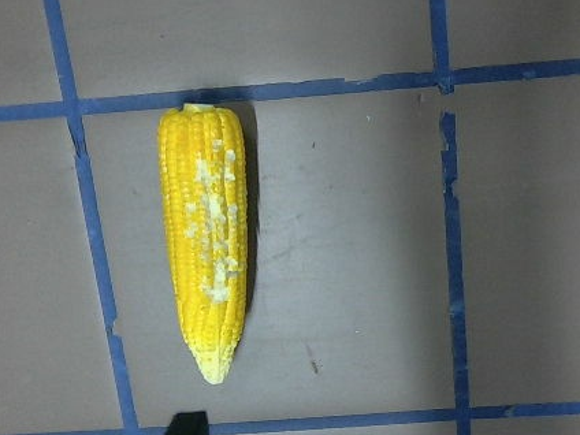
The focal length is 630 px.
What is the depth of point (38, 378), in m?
0.457
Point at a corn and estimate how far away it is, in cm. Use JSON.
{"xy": [203, 181], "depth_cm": 37.3}
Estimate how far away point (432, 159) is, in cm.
41.3
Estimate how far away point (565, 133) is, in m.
0.407
